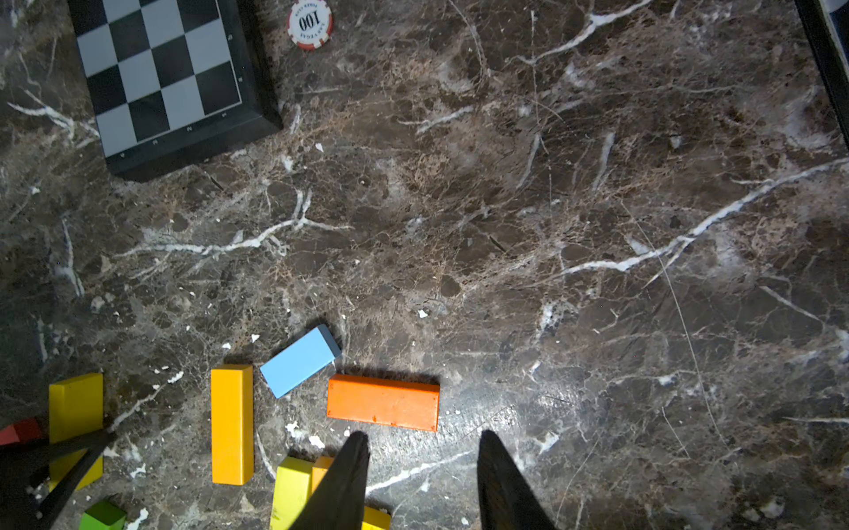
Prompt: How far would my fingertips travel in a straight line to get to the orange block @ (383, 403)?
1) 22.2 cm
2) 9.4 cm
3) 34.2 cm
4) 14.5 cm
Response: 4

